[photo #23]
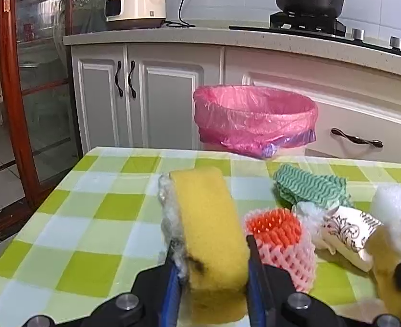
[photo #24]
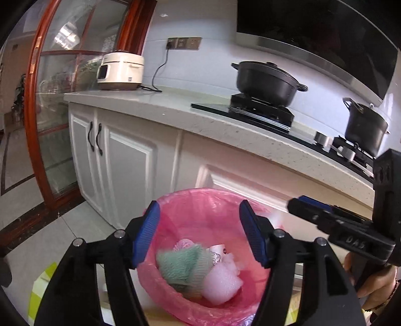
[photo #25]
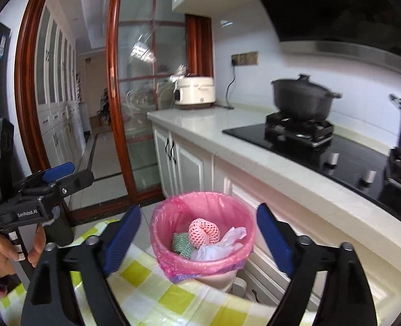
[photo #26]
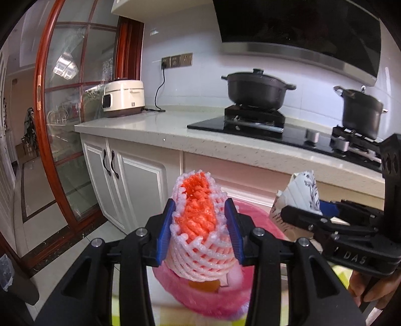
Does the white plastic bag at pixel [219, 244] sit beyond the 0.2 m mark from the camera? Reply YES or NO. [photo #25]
YES
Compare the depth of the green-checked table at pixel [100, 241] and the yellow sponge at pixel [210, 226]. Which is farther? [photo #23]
green-checked table
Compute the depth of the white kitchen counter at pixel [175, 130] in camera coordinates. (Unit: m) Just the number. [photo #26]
0.403
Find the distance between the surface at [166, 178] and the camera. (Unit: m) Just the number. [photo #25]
1.147
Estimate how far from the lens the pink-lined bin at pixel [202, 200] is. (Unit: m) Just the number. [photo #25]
0.474
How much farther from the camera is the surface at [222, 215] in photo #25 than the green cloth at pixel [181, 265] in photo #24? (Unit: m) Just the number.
0.233
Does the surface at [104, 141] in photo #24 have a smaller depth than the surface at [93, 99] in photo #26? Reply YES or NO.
YES
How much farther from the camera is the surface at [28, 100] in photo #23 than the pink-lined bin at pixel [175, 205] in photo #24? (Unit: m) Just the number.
0.938
